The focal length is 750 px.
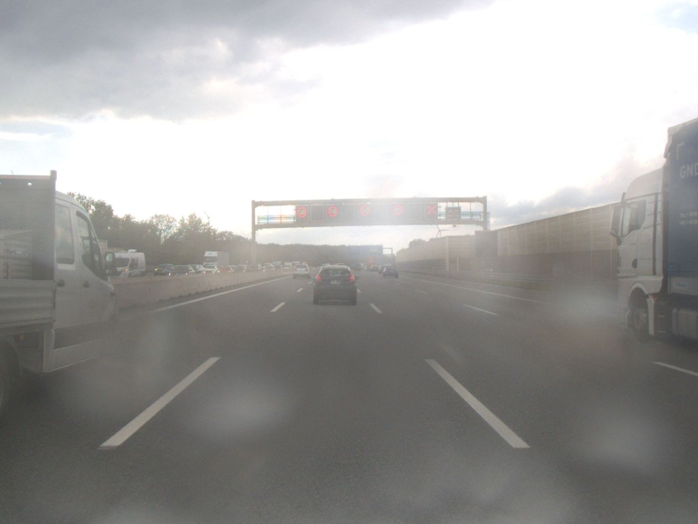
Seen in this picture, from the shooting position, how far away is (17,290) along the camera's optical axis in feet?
23.3

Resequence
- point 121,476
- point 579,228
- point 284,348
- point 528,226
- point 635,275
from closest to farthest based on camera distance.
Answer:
point 121,476 < point 284,348 < point 635,275 < point 579,228 < point 528,226

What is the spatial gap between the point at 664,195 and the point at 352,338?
271 inches

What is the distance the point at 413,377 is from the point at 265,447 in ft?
14.1

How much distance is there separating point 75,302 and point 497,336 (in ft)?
33.8

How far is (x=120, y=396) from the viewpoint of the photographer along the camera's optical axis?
8756 mm

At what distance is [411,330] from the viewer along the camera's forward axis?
59.6 ft

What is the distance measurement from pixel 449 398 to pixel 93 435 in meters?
3.95

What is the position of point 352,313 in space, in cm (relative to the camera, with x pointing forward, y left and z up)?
(2384, -12, -155)

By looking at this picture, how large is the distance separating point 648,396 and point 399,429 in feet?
12.3

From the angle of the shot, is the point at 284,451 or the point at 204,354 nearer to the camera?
the point at 284,451

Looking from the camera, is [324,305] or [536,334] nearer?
[536,334]

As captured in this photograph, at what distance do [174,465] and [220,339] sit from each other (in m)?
9.62

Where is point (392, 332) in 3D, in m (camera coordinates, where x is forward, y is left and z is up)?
(17.41, -0.99, -1.55)

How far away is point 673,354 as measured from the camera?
544 inches

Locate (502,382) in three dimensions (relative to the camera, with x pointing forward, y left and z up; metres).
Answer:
(10.06, -2.04, -1.52)

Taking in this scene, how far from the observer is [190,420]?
7435mm

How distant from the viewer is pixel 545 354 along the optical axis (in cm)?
1333

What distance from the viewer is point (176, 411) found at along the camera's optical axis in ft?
26.0

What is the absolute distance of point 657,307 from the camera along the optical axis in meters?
15.4

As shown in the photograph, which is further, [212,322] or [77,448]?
[212,322]

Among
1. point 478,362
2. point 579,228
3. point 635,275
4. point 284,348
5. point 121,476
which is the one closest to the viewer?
point 121,476

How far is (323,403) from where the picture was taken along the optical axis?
8.47 metres
